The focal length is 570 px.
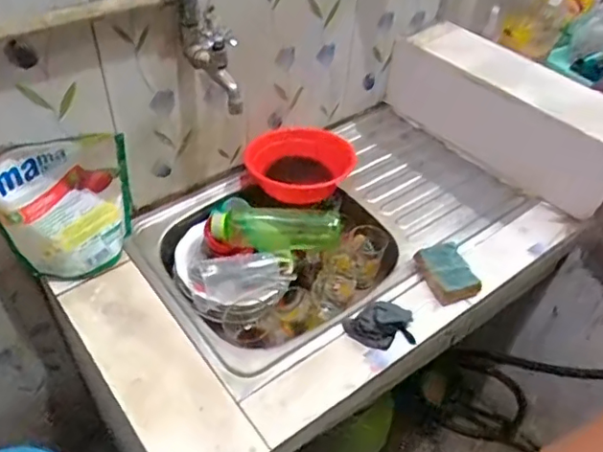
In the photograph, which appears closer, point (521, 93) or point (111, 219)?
point (111, 219)

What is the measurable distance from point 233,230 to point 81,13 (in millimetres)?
423

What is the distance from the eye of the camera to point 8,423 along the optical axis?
1107 mm

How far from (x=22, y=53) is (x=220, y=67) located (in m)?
0.252

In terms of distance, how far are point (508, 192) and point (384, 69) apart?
0.356 m

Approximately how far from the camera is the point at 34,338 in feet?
3.332

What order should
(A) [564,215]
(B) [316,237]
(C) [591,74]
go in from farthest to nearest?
(C) [591,74]
(A) [564,215]
(B) [316,237]

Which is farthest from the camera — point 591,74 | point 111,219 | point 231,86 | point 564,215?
point 591,74

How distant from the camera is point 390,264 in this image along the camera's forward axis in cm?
102.8

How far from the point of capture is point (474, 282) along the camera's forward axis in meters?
0.925

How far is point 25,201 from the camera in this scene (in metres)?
0.772

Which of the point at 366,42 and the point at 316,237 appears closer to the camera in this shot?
the point at 316,237

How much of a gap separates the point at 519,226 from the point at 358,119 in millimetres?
383

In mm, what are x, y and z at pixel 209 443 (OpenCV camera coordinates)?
(-121, 286, 735)

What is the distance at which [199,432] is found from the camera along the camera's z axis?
0.742 m

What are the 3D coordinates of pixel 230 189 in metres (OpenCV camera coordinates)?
(-0.133, -0.069, 1.054)

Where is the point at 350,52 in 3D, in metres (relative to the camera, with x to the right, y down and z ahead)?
(0.093, -0.334, 1.094)

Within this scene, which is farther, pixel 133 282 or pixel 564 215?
pixel 564 215

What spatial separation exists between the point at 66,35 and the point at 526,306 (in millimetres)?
996

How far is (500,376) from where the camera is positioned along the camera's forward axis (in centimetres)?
131.5

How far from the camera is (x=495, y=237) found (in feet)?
3.403

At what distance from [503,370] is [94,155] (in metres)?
0.991

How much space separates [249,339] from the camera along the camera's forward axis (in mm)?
879
